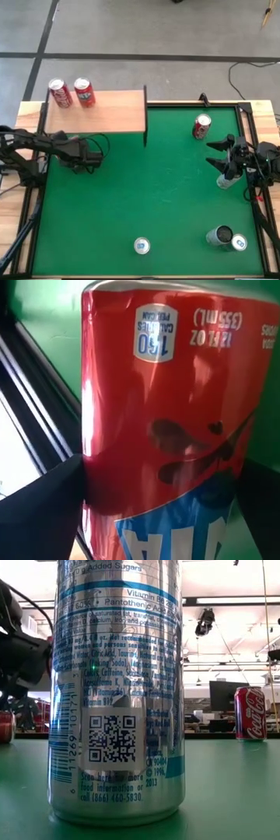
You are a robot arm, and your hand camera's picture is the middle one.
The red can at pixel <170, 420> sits 69 mm from the camera.
